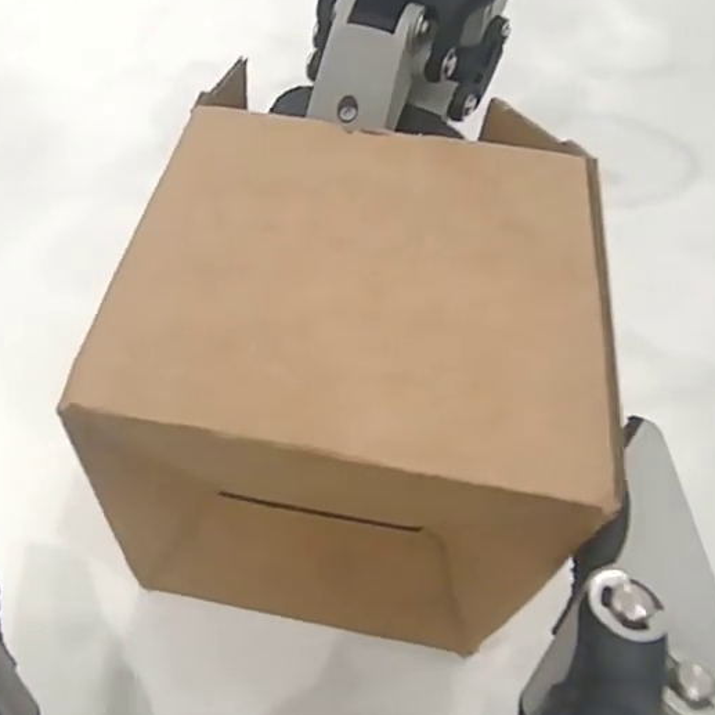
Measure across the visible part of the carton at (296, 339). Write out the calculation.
True size ≈ 8.1 cm
Edge pixels: (104, 299), (620, 409)
Apparent size = √((620 − 104)² + (409 − 299)²) = 528 px
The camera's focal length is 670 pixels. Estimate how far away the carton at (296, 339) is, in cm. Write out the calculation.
Depth = focal length × true size / apparent size = 670 × 8.1 / 528 = 10.3 cm
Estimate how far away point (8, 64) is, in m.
0.306
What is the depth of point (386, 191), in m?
0.125
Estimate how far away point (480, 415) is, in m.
0.095
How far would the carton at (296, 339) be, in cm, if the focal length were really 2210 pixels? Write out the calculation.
Depth = focal length × true size / apparent size = 2210 × 8.1 / 528 = 33.9 cm
